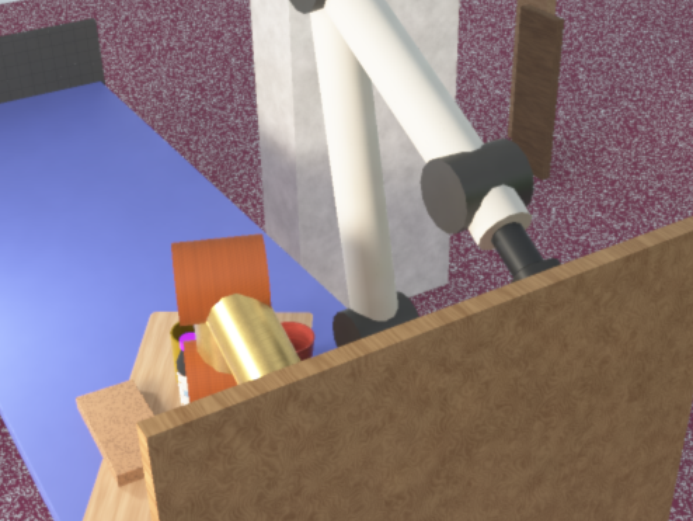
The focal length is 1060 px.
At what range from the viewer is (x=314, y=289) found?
73.91 inches

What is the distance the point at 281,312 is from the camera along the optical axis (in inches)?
71.61

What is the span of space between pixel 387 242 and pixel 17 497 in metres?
1.406

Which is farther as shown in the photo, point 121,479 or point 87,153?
point 87,153

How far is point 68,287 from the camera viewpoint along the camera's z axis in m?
1.899

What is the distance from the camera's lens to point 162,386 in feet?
5.414

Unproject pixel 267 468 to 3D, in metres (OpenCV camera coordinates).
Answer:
(-0.064, 0.167, 0.853)

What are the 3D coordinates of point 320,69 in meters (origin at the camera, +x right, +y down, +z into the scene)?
(-0.034, -0.250, 1.394)

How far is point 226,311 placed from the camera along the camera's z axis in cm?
131.0

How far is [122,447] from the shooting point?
1.499 meters

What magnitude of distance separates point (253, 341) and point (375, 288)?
25.3cm

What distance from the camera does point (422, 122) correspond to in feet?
4.123

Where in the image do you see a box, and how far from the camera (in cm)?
(117, 427), 153.6 cm

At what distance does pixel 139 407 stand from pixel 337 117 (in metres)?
0.532

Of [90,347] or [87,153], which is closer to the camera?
[90,347]

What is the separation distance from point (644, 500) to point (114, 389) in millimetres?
808

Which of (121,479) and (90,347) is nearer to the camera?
(121,479)

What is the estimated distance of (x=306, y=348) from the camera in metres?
1.574
